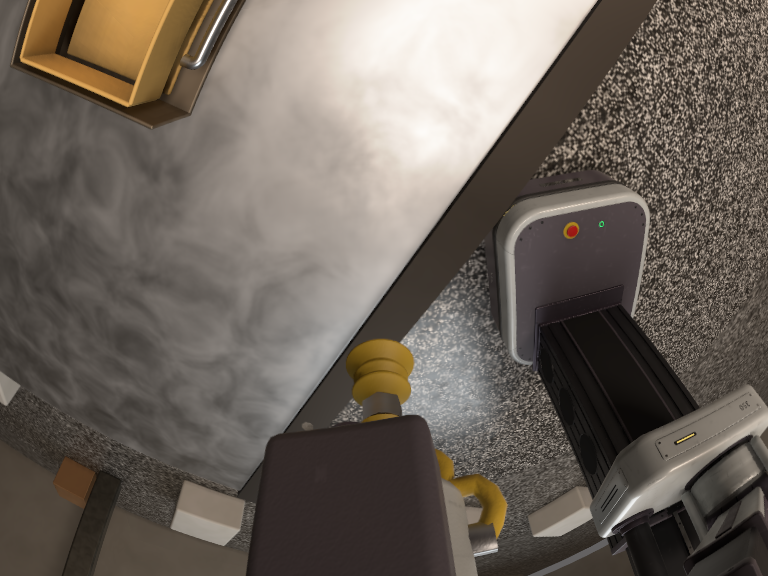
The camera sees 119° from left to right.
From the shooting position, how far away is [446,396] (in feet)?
5.187

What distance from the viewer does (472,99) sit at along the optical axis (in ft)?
0.715

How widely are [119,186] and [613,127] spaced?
4.166 feet

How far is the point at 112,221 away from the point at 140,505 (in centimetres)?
349.3

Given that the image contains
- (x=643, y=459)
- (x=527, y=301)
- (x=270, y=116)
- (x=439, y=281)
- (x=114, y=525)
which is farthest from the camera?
(x=114, y=525)

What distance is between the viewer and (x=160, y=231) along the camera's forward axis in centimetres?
25.6

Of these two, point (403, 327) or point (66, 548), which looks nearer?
point (403, 327)

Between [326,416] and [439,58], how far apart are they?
1.127 feet

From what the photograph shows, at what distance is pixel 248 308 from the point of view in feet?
0.986

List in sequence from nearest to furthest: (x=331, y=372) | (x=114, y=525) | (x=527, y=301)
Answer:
(x=331, y=372) → (x=527, y=301) → (x=114, y=525)

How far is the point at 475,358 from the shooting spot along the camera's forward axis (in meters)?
1.460

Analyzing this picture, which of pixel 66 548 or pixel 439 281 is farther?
pixel 66 548

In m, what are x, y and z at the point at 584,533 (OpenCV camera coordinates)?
(2.410, 2.951, 3.312)

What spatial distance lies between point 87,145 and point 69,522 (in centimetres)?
393.8

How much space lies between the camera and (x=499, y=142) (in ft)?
0.751

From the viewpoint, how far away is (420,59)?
0.203 metres

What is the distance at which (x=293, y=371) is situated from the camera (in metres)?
0.343

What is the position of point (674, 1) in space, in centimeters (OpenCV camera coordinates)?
(96.3, -95.0, 68.7)

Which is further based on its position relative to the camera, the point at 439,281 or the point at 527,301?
the point at 527,301

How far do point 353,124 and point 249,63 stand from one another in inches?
3.20

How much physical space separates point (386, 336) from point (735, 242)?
6.328ft

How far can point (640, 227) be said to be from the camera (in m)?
0.880

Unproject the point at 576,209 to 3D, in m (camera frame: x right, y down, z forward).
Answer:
(0.494, -0.202, 0.850)
